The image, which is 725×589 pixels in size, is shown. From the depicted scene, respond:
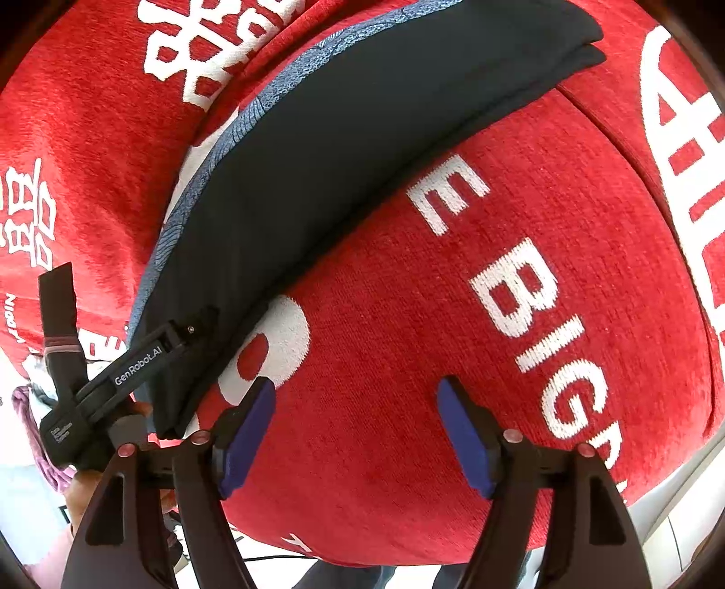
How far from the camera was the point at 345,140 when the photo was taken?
13.4 centimetres

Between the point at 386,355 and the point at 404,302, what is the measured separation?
1.06 inches

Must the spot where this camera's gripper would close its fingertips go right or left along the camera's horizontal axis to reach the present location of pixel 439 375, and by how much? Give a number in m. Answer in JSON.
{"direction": "right", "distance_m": 0.037}

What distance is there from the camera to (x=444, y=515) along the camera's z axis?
0.397 ft

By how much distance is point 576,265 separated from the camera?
0.089m

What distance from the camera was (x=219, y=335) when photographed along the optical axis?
7.47 inches

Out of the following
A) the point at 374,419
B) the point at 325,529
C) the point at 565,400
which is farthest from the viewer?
the point at 325,529

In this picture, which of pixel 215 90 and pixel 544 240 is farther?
pixel 215 90

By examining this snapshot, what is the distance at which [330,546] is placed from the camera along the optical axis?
0.564 ft

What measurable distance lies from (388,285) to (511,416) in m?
0.084

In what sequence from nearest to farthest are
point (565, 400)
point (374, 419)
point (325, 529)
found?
point (565, 400)
point (374, 419)
point (325, 529)

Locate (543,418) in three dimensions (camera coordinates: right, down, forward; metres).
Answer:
(0.082, 0.048, 0.095)

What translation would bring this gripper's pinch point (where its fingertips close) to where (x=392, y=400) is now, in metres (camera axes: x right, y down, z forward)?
(0.017, 0.008, 0.002)

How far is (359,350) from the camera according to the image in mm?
139

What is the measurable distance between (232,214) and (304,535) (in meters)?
0.275

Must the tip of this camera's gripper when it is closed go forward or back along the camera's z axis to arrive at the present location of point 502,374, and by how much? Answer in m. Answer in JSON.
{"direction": "back", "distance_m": 0.024}

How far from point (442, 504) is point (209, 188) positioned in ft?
0.918

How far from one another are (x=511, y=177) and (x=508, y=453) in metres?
0.110

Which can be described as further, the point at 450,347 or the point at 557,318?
the point at 450,347

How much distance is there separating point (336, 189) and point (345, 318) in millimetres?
69

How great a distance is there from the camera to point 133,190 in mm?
225

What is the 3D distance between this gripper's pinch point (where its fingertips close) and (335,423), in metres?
0.038

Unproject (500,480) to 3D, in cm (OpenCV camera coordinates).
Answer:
(3.9, 4.6, 5.7)

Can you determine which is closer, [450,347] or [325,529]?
[450,347]

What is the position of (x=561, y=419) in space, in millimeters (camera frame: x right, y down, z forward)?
(90, 49, 91)

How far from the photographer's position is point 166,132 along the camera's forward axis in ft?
0.627

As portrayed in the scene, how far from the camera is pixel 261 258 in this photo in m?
0.166
